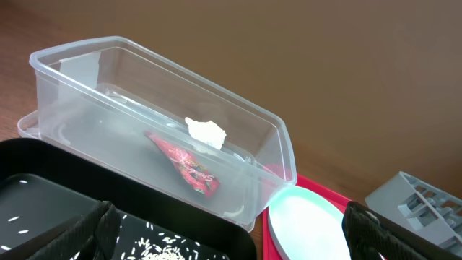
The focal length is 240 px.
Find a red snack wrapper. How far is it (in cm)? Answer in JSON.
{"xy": [199, 179], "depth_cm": 28.1}
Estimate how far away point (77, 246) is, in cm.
7.2
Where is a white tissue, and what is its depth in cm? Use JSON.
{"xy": [206, 132], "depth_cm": 37.7}
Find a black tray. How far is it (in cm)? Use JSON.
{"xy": [69, 183], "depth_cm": 24.5}
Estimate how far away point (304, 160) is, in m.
0.572
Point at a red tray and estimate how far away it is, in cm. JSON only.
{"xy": [268, 246], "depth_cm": 30.8}
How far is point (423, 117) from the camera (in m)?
0.609
